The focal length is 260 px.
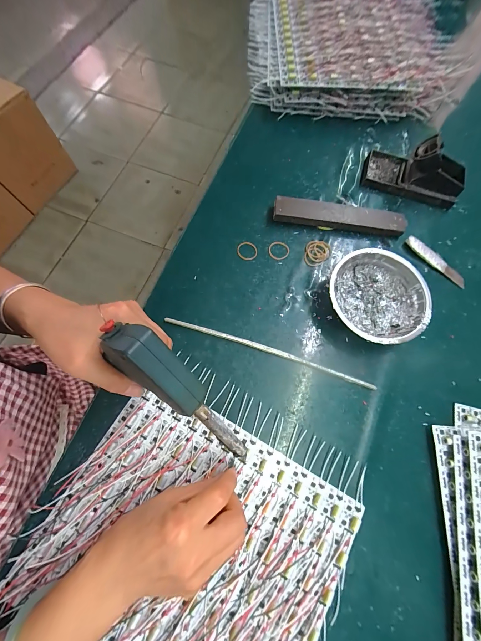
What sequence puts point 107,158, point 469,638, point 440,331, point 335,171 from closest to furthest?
1. point 469,638
2. point 440,331
3. point 335,171
4. point 107,158

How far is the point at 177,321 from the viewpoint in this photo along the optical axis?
1.096 feet

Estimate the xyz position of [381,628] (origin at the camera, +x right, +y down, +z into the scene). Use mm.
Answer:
(139, 305, 254)

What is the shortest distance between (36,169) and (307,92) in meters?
1.359

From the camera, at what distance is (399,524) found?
0.917 feet

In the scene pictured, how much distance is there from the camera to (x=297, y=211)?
37.7cm

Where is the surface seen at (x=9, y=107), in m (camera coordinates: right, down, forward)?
(-0.973, -0.898, 1.076)

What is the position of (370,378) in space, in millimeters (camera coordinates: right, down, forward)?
(165, 73, 326)

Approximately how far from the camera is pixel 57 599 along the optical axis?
0.657 feet

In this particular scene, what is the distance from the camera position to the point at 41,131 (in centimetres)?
116.3

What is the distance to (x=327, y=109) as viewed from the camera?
45.1 centimetres

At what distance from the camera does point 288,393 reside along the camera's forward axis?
1.034 feet

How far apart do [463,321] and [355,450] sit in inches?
9.38

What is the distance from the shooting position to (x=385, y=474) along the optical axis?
11.57 inches

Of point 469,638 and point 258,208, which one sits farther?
point 258,208

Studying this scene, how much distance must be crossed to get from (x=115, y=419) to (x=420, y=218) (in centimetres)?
52.5

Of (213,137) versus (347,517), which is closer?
(347,517)

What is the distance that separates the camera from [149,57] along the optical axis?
1354mm

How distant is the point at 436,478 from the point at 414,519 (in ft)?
0.170

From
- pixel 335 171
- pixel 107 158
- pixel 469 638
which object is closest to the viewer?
pixel 469 638

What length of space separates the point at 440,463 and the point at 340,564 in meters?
0.156

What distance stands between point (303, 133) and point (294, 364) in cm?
40.9
